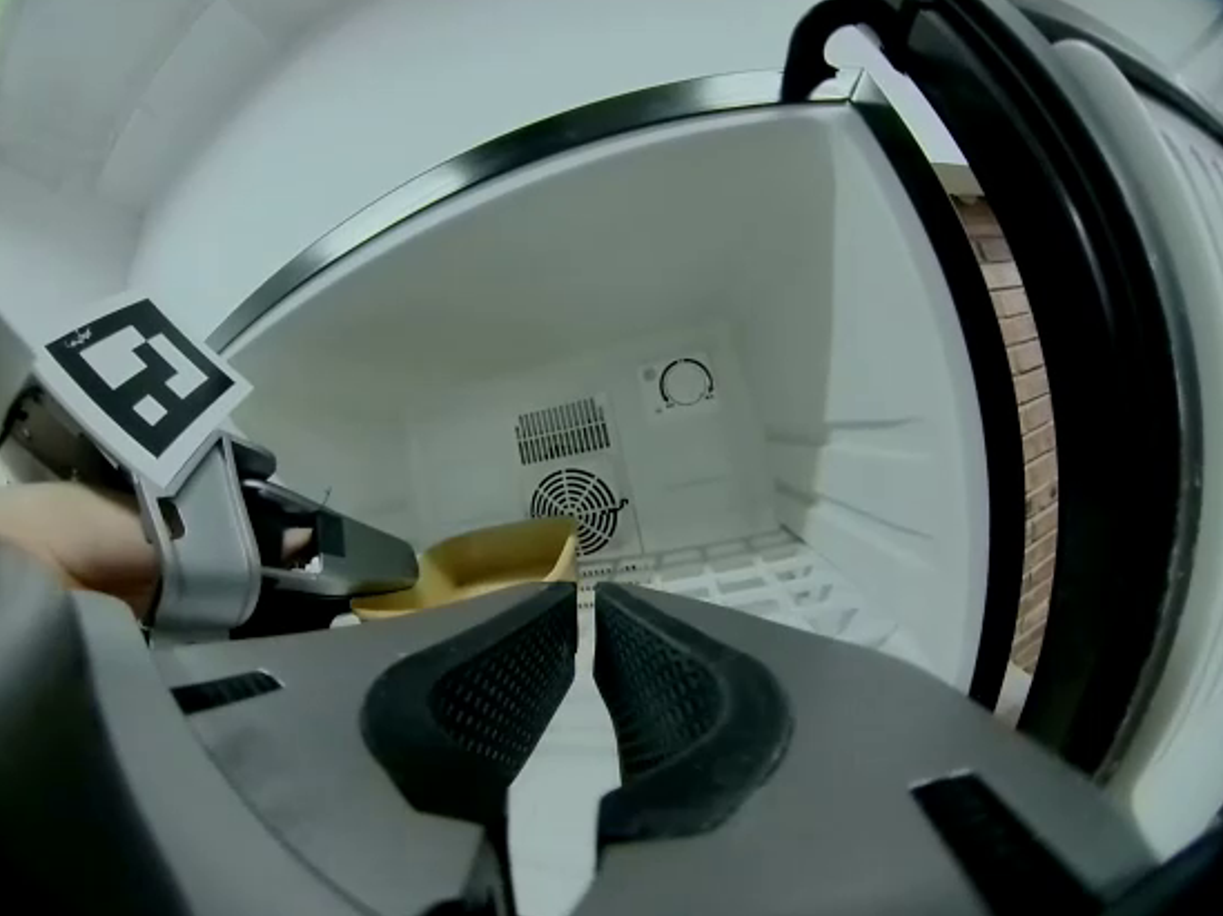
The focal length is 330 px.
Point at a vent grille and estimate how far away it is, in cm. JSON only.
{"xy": [571, 429], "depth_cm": 32.4}
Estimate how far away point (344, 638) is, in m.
0.06
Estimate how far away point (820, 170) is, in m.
0.09
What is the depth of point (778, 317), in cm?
18.0
